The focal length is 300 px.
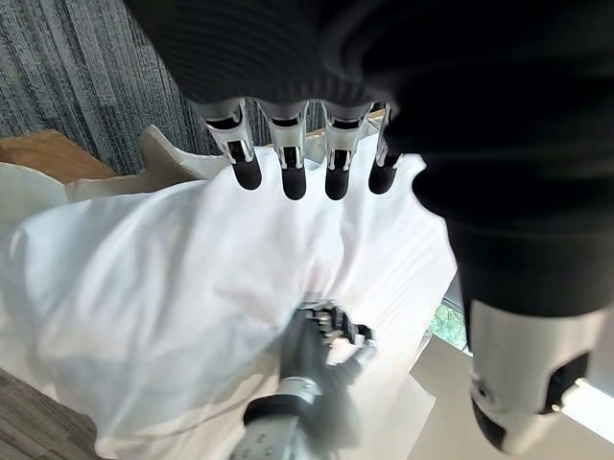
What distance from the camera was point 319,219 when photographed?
0.35m

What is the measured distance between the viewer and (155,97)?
0.69m

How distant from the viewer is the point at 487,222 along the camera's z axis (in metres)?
0.05

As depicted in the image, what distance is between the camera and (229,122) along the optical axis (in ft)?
0.40

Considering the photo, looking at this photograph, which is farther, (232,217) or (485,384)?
(232,217)

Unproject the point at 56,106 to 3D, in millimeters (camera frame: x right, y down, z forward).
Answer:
(-481, -263, 559)

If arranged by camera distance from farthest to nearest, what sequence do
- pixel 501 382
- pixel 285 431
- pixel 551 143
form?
1. pixel 285 431
2. pixel 501 382
3. pixel 551 143

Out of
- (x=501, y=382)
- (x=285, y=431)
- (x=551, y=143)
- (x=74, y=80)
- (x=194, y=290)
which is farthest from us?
(x=74, y=80)

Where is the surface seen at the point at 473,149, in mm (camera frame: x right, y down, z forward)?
(27, -17, 51)

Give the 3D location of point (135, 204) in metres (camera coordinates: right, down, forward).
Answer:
(-0.177, -0.043, 0.301)

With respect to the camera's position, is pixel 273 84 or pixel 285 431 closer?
pixel 273 84

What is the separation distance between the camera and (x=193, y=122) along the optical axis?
79.5 centimetres

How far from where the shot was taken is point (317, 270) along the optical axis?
340mm

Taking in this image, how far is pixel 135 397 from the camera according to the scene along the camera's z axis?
0.878ft

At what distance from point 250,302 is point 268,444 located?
12.1 cm

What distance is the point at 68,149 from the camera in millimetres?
527

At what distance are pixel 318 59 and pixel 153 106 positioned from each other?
0.79m

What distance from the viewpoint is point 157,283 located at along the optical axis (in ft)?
0.89

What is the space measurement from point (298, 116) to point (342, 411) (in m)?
0.26

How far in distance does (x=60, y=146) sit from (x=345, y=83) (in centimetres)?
65.8

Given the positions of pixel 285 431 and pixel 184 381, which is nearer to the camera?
pixel 285 431

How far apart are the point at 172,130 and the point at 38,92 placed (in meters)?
0.27
